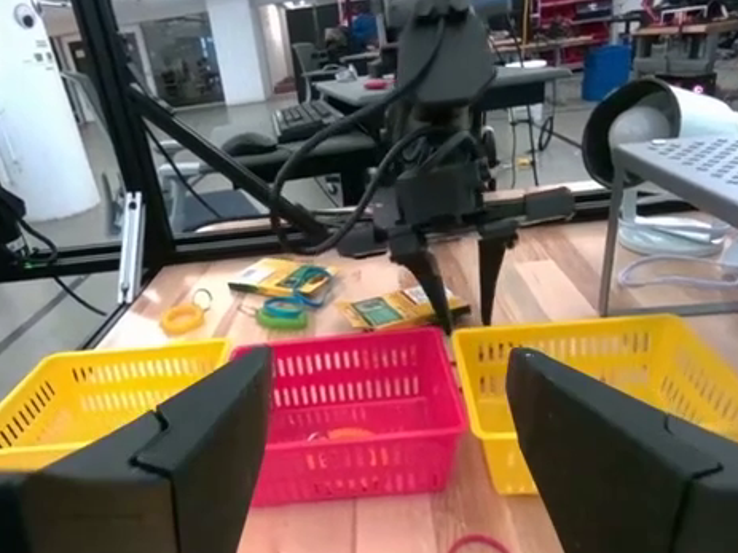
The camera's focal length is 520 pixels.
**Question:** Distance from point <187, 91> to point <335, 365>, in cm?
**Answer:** 456.5

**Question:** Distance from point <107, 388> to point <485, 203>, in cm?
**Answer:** 33.0

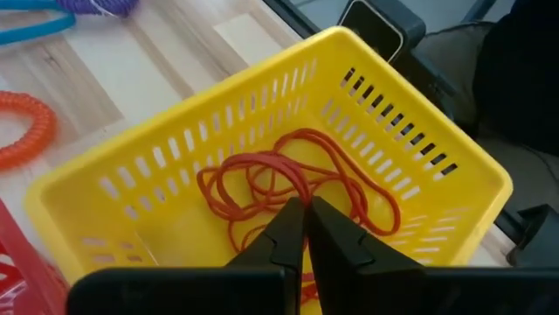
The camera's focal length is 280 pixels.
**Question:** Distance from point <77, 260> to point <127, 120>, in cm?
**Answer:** 10.1

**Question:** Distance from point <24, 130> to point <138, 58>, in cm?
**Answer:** 7.4

